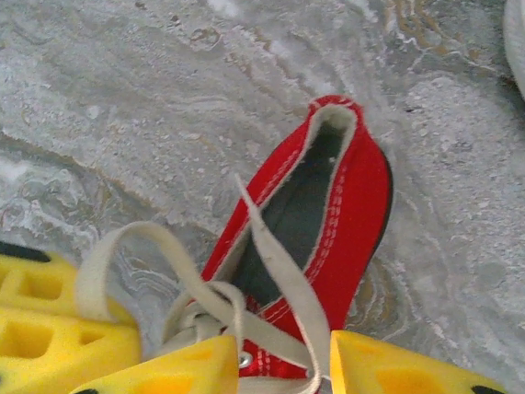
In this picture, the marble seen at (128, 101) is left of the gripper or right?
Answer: left
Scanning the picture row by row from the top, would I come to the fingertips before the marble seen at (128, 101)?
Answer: No
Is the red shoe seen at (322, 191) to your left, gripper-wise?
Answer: No
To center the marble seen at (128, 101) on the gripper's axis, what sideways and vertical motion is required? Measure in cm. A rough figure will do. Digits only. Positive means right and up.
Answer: [-10, 4]
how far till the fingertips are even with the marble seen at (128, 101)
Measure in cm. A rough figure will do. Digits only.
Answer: 18
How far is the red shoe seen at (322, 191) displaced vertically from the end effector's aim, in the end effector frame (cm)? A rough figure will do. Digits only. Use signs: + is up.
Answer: 2
